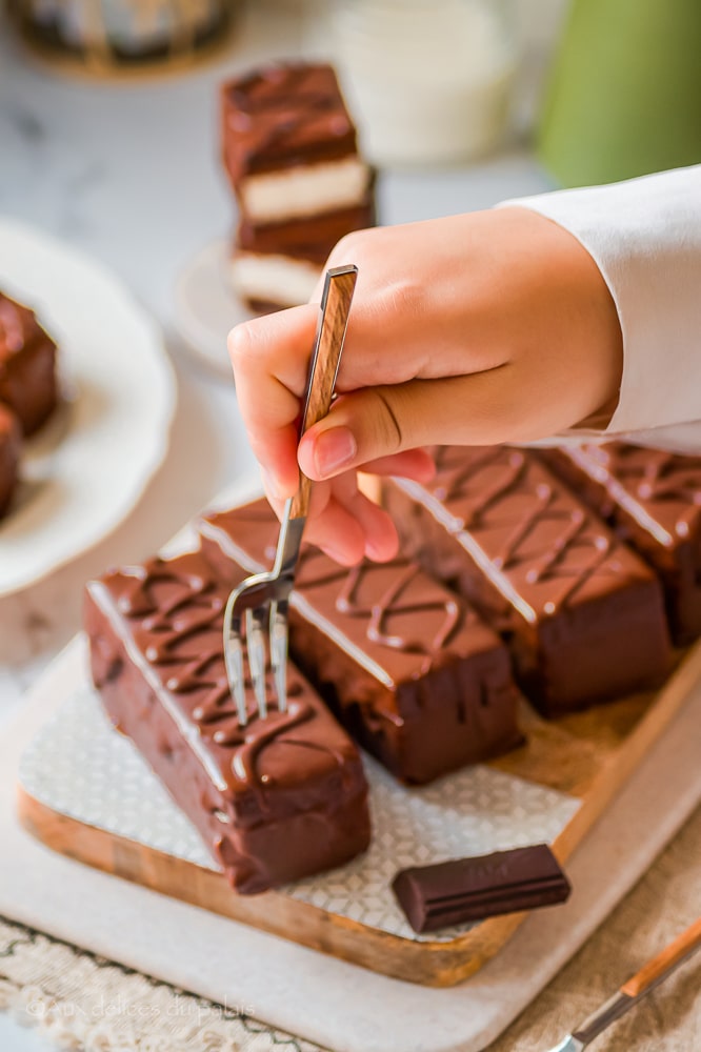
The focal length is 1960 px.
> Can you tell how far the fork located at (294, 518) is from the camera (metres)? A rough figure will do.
0.54 metres
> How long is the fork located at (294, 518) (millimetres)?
135 millimetres
